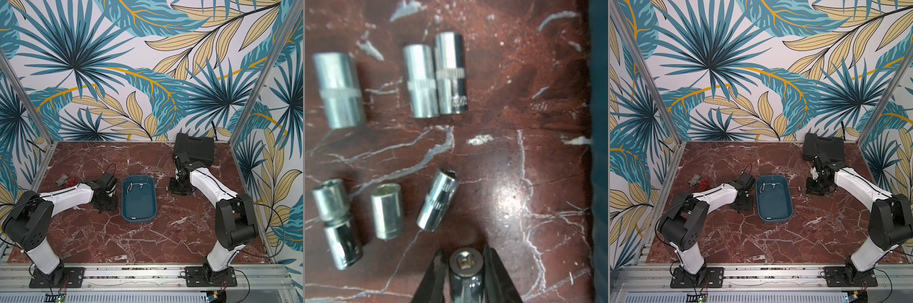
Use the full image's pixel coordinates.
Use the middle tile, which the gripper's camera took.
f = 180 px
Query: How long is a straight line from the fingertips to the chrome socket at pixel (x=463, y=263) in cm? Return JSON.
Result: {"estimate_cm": 0.6}
